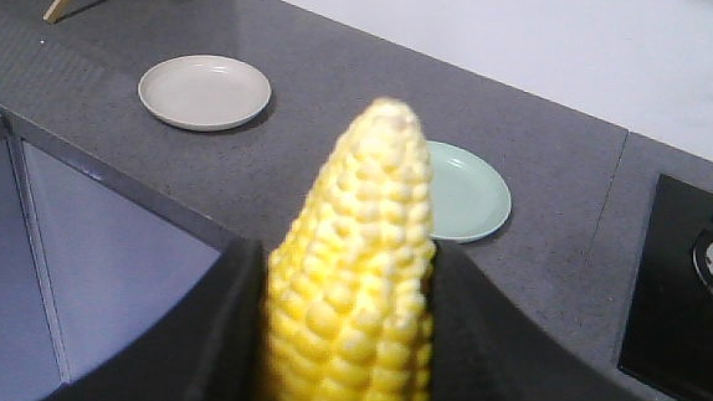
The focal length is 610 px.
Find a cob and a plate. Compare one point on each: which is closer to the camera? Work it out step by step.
Cob: pixel (342, 381), depth ≈ 9.8 cm
Plate: pixel (201, 92), depth ≈ 97.1 cm
Comparison: 9.8 < 97.1
Closer to the camera: cob
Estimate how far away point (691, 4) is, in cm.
92.5
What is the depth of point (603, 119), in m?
1.065
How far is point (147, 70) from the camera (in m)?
1.012
